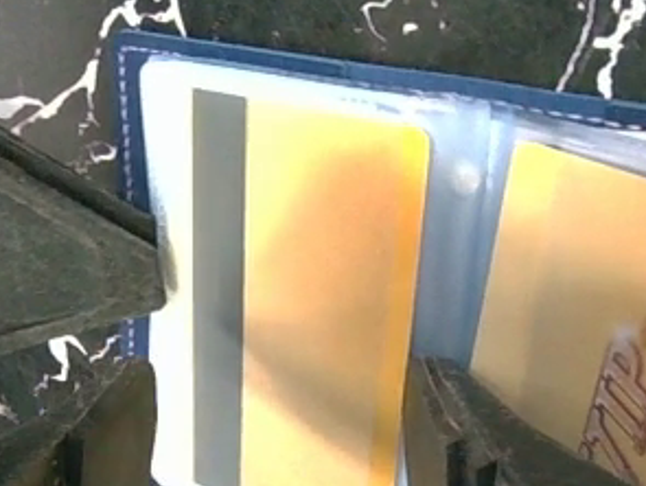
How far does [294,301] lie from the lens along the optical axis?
16.1 centimetres

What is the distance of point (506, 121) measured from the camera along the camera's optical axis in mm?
133

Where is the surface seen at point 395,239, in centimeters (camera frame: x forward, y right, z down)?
(14.5, 1.2, 0.0)

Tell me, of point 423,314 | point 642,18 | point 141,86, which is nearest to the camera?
point 642,18

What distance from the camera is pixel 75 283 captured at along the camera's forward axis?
0.157m

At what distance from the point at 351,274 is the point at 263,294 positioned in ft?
0.067

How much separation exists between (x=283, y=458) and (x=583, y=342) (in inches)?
2.87

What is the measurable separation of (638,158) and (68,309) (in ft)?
0.331

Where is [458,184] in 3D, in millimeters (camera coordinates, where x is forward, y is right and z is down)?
(137, 22, -9)

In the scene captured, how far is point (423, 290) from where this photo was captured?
145mm

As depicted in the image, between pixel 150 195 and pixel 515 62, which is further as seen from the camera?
pixel 150 195

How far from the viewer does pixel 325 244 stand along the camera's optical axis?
6.03 inches

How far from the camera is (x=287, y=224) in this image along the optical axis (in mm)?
156

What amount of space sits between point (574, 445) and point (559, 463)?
43 millimetres

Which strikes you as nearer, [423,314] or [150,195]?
[423,314]

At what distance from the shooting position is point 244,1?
0.158 m

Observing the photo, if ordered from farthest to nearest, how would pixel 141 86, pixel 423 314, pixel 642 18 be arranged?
pixel 141 86 > pixel 423 314 > pixel 642 18

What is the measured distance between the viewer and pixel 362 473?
0.543 feet

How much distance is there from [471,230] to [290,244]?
0.036 m

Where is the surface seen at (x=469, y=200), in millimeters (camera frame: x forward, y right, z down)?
(137, 23, -7)

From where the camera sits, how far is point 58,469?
0.092m

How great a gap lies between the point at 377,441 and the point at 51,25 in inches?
4.42

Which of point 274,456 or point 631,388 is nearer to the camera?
point 631,388
